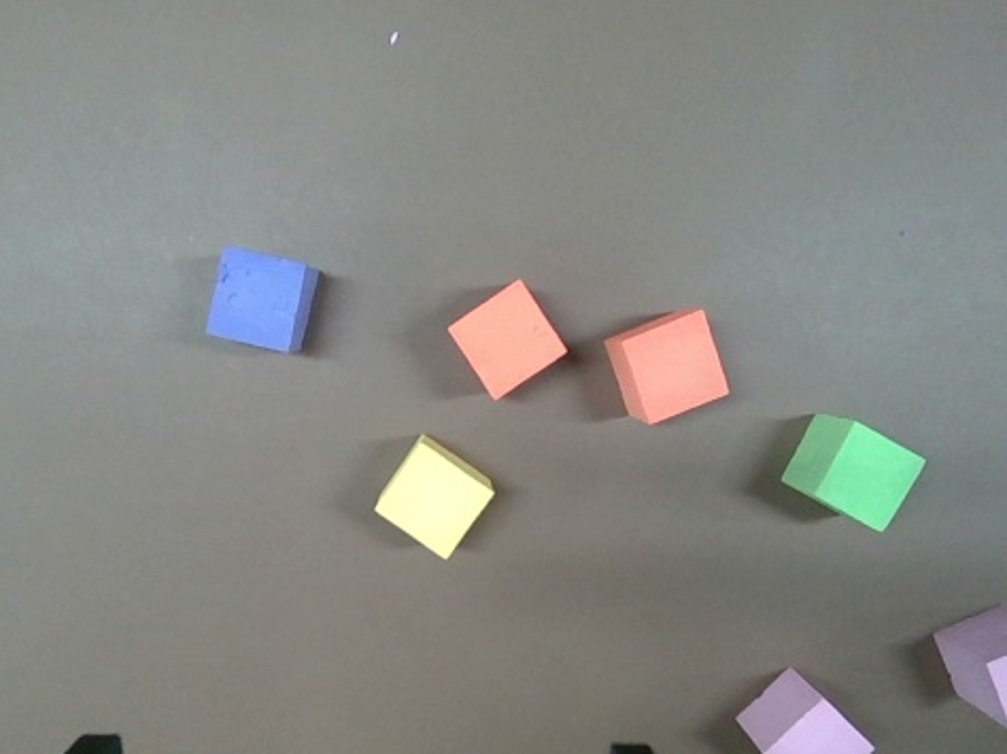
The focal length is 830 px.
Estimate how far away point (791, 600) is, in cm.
65.6
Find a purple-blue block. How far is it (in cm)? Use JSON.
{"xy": [264, 294], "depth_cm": 56.4}
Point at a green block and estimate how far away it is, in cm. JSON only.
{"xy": [848, 466], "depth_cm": 57.5}
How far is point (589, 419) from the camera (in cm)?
63.5
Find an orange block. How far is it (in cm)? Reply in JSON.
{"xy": [670, 370], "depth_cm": 56.9}
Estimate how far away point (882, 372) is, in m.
0.63
